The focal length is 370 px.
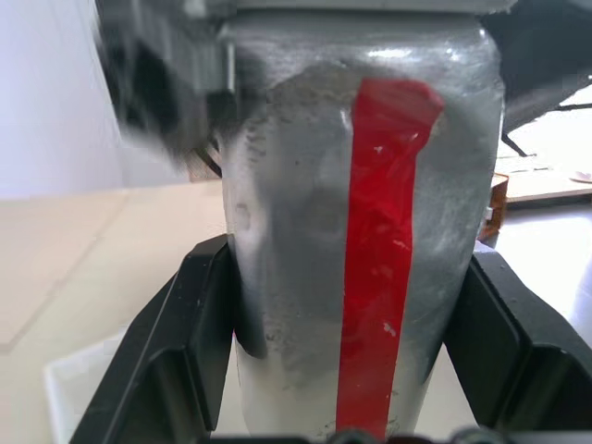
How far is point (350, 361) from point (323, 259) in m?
0.024

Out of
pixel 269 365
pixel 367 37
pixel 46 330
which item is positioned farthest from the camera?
pixel 46 330

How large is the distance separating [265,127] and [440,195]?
0.101 ft

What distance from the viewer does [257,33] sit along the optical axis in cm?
5.5

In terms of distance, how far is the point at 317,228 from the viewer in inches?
2.35

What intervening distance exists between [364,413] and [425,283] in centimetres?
3.5

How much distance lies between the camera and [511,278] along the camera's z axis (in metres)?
0.071

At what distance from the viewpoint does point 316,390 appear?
0.076 m

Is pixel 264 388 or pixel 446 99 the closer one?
pixel 446 99

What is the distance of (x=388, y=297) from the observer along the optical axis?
0.213 feet

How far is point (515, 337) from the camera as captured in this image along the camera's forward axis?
60 mm

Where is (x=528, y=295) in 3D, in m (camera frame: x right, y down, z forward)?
(0.043, 0.013, 0.067)

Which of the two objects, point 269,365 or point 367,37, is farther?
point 269,365

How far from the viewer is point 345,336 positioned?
6.8 cm

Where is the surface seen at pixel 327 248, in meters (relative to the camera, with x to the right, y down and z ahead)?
(0.005, 0.004, 0.061)

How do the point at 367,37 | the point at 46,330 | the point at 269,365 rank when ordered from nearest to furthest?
the point at 367,37 → the point at 269,365 → the point at 46,330

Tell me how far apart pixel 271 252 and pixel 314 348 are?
0.022 metres

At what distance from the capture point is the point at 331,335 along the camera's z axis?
68mm

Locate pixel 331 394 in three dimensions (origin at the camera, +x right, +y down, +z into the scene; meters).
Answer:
(0.008, 0.036, 0.077)

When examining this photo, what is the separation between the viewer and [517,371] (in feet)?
0.201

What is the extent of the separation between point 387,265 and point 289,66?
3.6 centimetres

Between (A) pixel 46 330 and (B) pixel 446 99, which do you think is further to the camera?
(A) pixel 46 330

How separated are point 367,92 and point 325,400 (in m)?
0.062
